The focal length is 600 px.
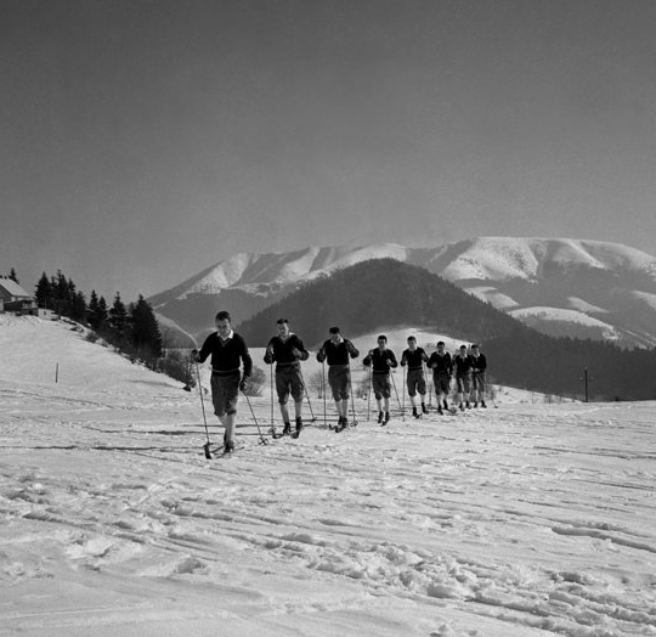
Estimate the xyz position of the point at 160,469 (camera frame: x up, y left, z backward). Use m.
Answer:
(-2.26, 2.49, -9.00)

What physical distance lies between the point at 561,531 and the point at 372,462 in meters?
4.41

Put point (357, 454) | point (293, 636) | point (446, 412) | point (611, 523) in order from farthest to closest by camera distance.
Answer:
1. point (446, 412)
2. point (357, 454)
3. point (611, 523)
4. point (293, 636)

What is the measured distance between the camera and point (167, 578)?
417cm

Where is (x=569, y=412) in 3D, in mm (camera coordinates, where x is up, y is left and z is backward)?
(-3479, -8883, -21835)

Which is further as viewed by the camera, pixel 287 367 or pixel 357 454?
pixel 287 367

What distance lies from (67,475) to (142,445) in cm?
387

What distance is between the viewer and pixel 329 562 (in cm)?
444

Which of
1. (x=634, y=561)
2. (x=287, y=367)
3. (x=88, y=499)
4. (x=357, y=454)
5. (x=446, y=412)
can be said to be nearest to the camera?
(x=634, y=561)

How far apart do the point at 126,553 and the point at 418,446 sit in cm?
767

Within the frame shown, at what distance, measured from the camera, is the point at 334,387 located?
631 inches

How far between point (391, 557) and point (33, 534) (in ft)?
10.3

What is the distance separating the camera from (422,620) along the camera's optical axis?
11.3ft

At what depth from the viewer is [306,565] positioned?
4.40m

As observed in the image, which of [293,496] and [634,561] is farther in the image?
[293,496]

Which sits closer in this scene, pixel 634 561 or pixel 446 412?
pixel 634 561

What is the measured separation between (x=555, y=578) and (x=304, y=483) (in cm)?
405

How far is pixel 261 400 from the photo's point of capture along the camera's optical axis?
3129 centimetres

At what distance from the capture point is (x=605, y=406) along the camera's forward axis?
26091 millimetres

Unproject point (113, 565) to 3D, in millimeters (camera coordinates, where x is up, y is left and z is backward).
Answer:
(-1821, 1575, -4442)

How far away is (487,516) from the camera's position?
5.84 metres

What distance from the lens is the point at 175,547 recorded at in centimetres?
488

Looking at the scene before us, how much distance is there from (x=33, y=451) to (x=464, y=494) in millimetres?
8287
